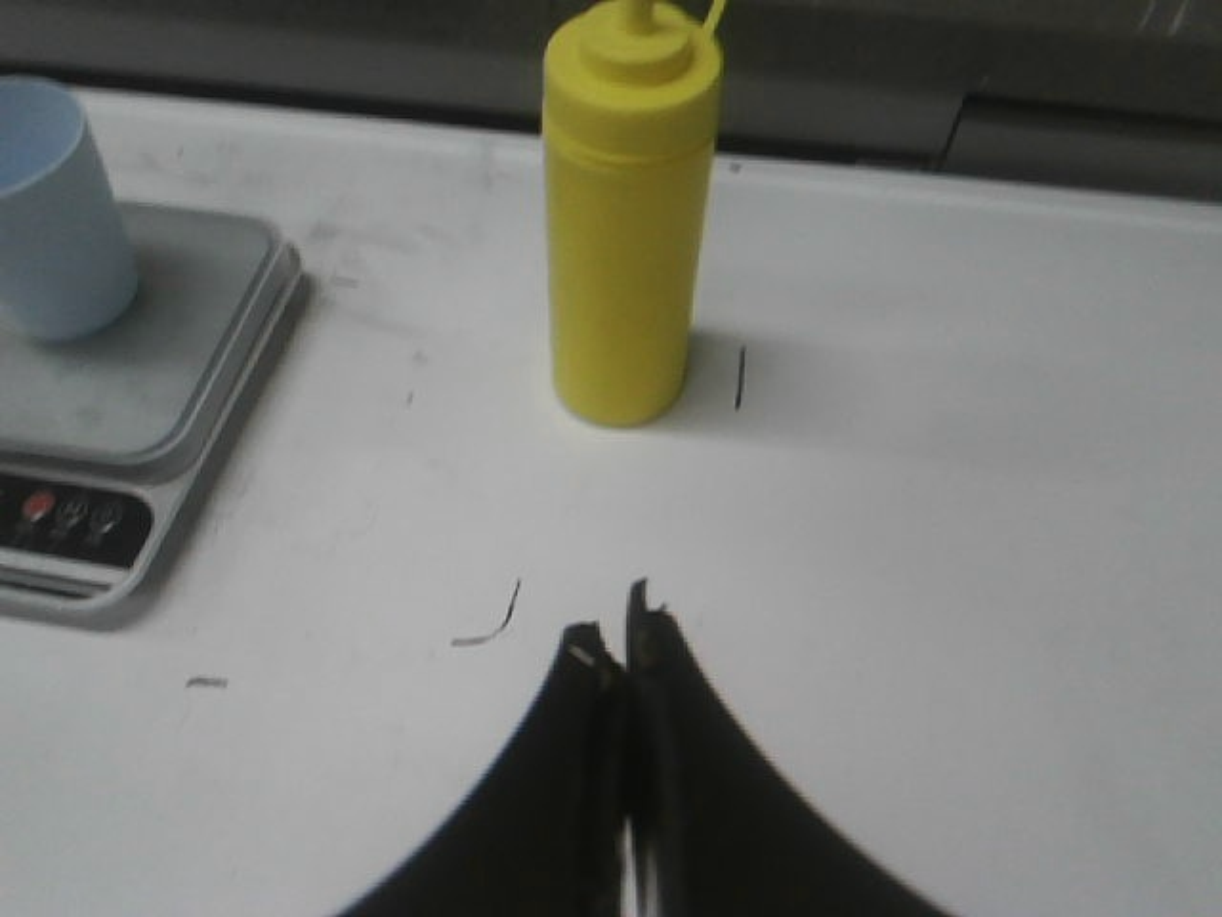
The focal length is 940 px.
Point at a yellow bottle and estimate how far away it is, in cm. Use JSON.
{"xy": [634, 65], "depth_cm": 30.3}
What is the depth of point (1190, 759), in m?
0.342
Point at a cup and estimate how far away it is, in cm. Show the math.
Location: (65, 249)
Endpoints: (68, 92), (68, 339)
Apparent size = 339 - 92 = 247 px
True size ≈ 9.8 cm
Depth = focal length * true size / apparent size = 940 * 9.8 / 247 = 37.3 cm
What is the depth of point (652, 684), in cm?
9.4
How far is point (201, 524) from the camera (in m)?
0.396
